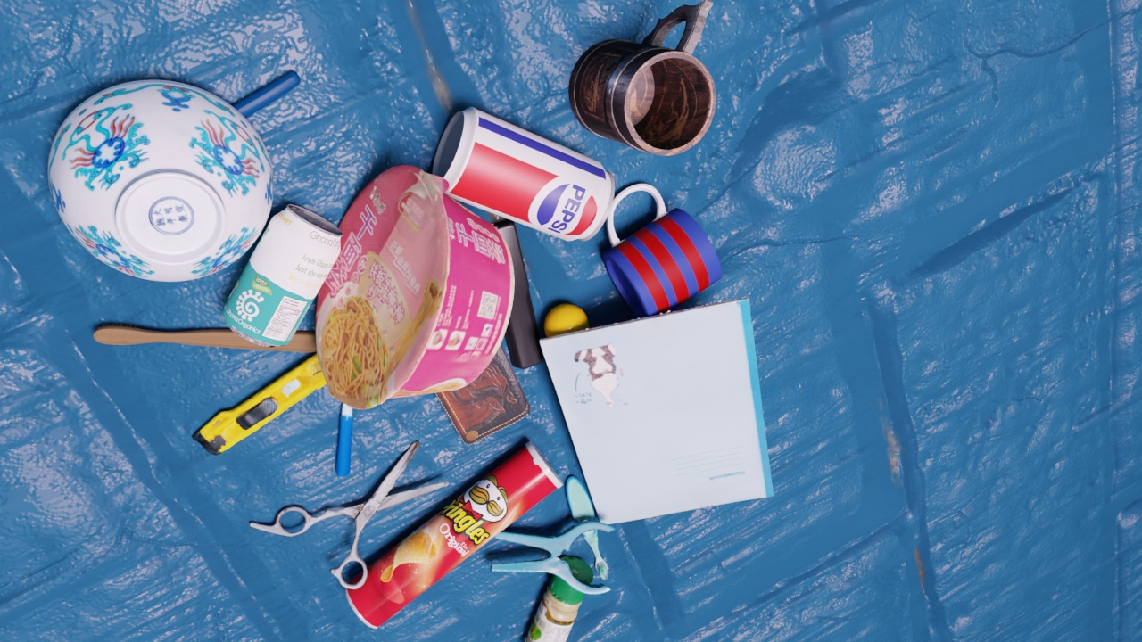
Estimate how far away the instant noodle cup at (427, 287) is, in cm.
61.2
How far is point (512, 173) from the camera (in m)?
0.614
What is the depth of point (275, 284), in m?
0.593
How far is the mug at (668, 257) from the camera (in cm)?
71.7
